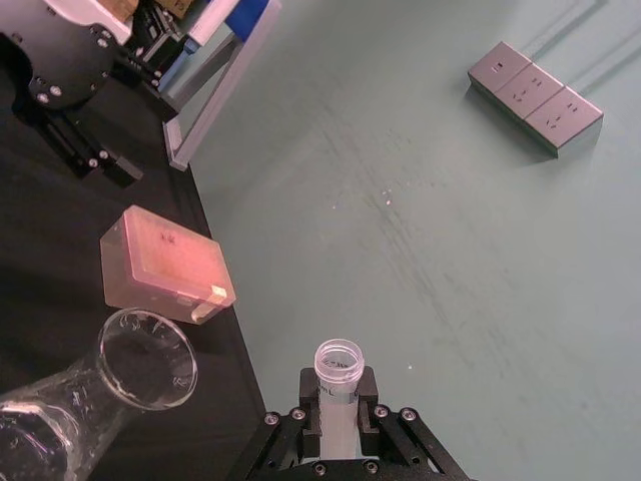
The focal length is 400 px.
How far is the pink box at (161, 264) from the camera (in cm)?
38.5
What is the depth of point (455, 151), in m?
0.79
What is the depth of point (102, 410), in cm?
14.7
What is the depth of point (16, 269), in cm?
30.0
